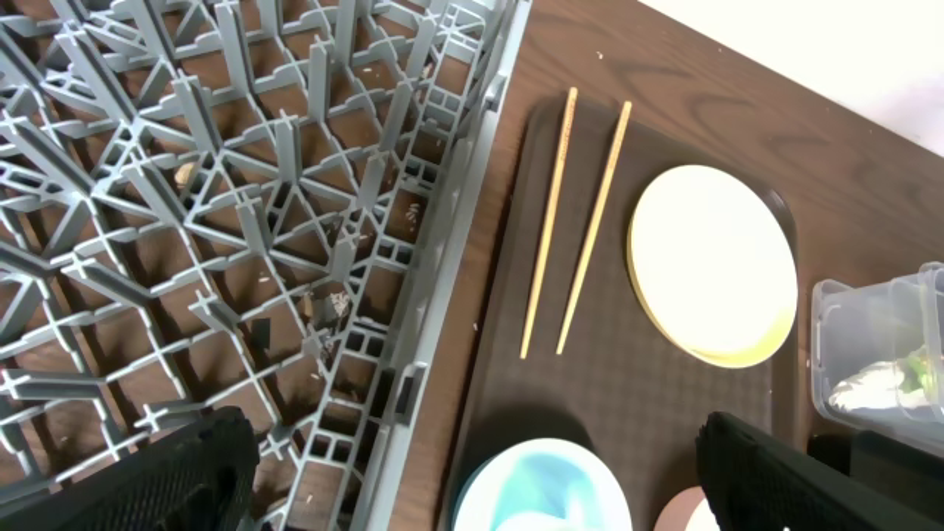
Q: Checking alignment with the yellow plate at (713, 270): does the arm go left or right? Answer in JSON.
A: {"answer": "right"}
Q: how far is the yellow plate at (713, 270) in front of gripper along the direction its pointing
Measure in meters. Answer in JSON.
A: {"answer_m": 0.32}
